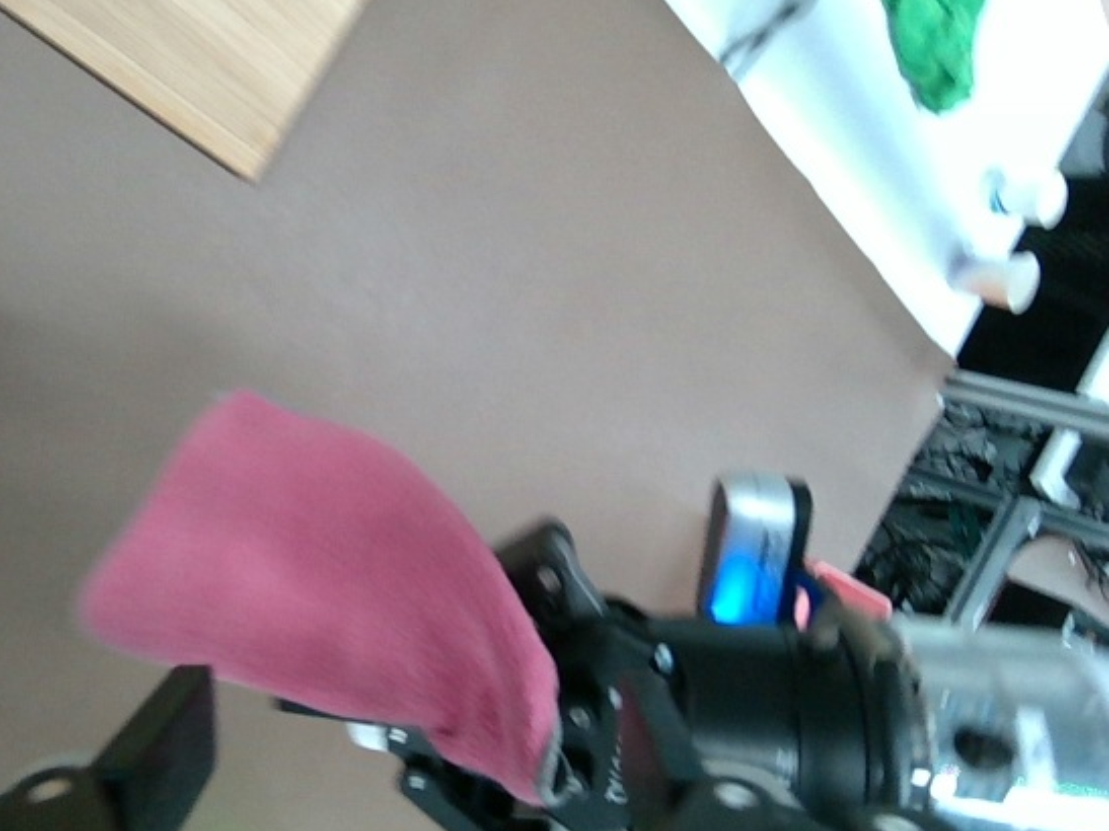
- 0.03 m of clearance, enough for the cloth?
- no
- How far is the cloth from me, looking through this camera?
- That's 0.195 m.
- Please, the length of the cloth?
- I'd put the cloth at 0.114 m.
